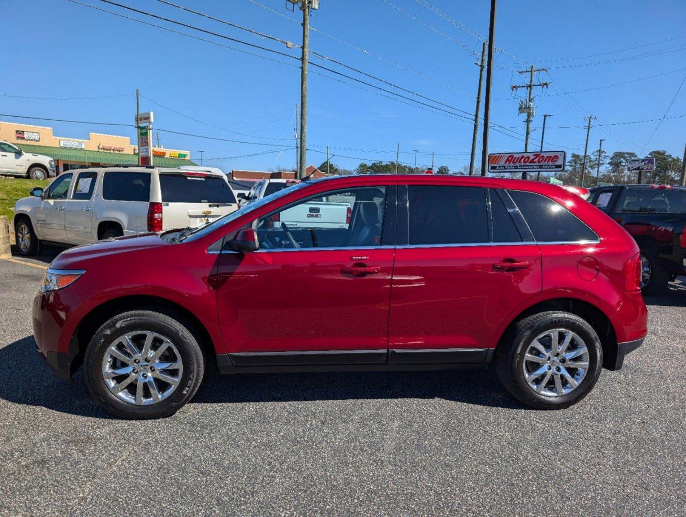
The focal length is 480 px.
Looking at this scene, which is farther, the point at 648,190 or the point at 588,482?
the point at 648,190

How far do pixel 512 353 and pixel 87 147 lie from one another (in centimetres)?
6711

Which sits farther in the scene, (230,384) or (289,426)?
(230,384)

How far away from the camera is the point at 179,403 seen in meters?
3.38

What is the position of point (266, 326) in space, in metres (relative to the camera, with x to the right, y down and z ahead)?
(-0.54, 0.48, 3.40)

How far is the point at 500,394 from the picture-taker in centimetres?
395

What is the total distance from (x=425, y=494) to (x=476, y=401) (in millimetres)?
1335

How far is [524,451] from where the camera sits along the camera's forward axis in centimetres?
307

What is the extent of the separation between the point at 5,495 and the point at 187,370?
1.18 metres

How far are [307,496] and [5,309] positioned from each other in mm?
5309

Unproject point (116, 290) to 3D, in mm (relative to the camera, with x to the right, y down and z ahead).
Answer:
(-1543, 220, 3271)

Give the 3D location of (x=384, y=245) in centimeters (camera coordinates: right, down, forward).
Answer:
(30, -9, 349)

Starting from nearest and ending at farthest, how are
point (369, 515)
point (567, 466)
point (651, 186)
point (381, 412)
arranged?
point (369, 515) < point (567, 466) < point (381, 412) < point (651, 186)

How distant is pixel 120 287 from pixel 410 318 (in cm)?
203

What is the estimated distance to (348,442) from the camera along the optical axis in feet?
10.3

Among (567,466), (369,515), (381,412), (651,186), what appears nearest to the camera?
(369,515)

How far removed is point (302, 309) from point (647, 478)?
7.65ft

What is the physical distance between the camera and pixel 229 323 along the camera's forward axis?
337 centimetres

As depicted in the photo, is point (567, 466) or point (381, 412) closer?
point (567, 466)

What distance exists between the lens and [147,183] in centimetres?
787

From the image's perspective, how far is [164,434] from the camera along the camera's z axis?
3.19 metres

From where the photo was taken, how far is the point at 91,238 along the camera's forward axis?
840 centimetres

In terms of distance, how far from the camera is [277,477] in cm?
272
